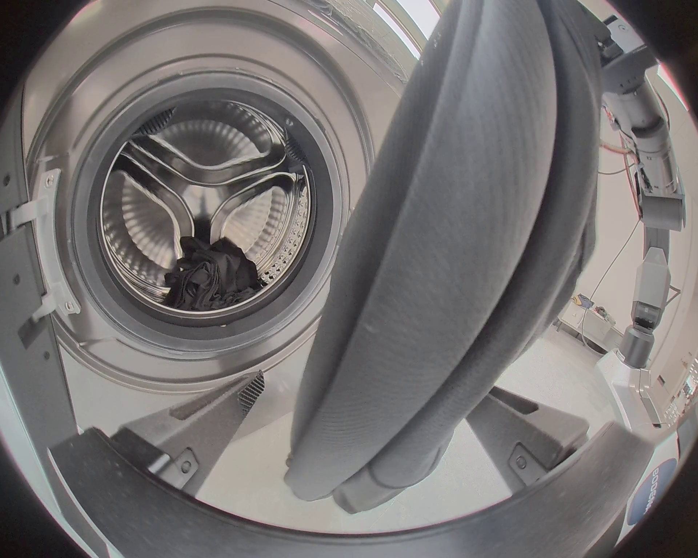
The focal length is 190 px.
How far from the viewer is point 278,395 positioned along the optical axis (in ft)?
1.103

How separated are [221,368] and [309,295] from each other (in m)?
0.175

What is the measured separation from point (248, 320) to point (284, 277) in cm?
9.7

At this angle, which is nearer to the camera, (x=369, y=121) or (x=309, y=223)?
(x=369, y=121)

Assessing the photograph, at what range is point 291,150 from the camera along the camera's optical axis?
22.3cm

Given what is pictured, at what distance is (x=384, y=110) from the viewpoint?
8.76 inches

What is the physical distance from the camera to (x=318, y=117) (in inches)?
6.95

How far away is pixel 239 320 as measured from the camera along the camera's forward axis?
270 mm

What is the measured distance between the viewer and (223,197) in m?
0.357

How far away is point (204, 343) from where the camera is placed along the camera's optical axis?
19.8 centimetres

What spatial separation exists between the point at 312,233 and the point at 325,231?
0.031m

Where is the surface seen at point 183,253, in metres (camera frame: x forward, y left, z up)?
(0.308, 0.341, 0.051)

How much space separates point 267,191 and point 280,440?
0.624 meters

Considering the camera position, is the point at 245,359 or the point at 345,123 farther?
the point at 245,359

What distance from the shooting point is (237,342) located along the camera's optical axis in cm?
23.1

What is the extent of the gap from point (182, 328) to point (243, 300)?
11.7 cm

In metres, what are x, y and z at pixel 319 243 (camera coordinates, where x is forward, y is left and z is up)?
(0.290, 0.047, 0.054)

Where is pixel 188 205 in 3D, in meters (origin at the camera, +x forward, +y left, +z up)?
(0.305, 0.336, 0.153)

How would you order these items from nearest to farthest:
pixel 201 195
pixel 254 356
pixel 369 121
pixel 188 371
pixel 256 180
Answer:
pixel 188 371 < pixel 369 121 < pixel 254 356 < pixel 201 195 < pixel 256 180

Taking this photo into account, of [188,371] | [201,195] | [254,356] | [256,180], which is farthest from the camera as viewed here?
[256,180]

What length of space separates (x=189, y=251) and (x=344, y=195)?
1.038 ft

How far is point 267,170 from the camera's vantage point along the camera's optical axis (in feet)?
1.374

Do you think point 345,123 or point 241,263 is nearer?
point 345,123
